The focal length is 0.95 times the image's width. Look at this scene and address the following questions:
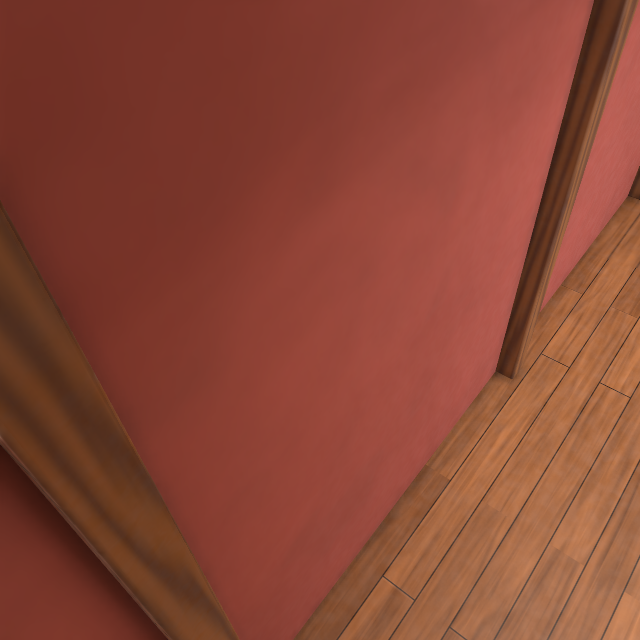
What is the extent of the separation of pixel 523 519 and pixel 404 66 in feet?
5.765

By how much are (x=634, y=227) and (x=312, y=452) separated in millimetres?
2581

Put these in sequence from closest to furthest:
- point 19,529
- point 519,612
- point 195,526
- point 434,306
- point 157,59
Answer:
point 157,59, point 19,529, point 195,526, point 434,306, point 519,612

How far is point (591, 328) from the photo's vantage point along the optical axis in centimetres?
274.0

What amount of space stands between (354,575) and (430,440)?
1.764 feet

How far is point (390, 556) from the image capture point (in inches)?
83.06

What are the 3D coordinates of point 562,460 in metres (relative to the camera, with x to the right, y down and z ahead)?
(0.922, 0.534, 2.317)

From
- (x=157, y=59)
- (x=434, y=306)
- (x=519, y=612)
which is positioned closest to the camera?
(x=157, y=59)

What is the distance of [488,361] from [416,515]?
66.1cm

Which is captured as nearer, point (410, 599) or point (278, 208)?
point (278, 208)

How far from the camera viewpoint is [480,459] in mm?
2338

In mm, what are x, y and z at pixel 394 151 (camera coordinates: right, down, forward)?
(127, -287, 1036)

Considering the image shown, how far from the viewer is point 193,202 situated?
70.9 centimetres

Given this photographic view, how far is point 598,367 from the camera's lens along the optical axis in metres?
2.595

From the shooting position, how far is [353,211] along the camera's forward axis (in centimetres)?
101.7

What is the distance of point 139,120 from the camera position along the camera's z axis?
0.599m

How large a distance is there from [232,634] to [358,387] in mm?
576

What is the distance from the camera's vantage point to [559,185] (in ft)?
6.108

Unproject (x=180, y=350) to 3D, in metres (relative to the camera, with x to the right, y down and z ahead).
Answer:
(-0.187, 0.041, 0.815)

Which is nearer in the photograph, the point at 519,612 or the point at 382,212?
the point at 382,212

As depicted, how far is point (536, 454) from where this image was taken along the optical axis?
2.339m

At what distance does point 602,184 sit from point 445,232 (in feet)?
5.222

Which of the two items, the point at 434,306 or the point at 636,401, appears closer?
the point at 434,306
